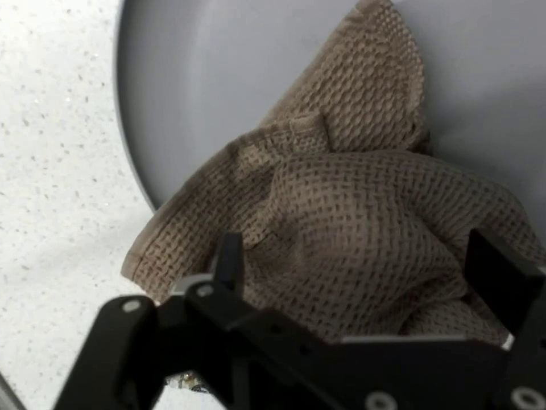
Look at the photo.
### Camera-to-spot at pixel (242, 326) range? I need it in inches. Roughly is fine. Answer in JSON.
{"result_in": 4}

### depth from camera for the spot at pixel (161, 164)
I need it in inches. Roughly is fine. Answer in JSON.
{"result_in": 9}

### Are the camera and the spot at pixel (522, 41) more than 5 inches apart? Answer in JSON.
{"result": true}

